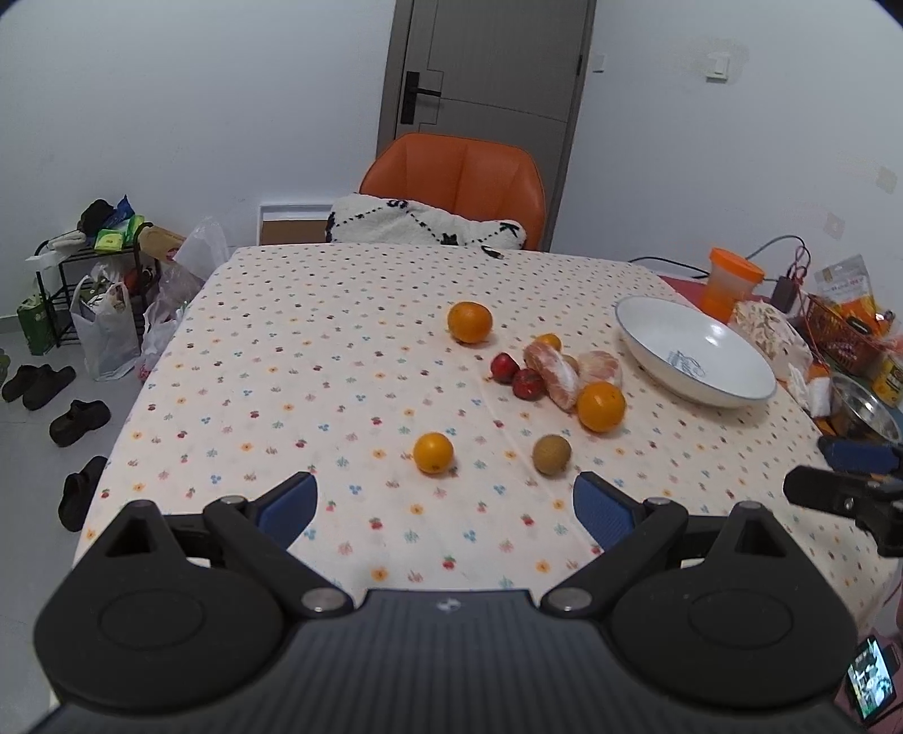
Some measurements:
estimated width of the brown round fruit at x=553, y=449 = 0.025 m
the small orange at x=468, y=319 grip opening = 0.041 m
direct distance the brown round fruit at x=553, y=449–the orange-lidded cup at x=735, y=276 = 0.505 m
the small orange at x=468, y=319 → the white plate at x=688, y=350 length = 0.279 m
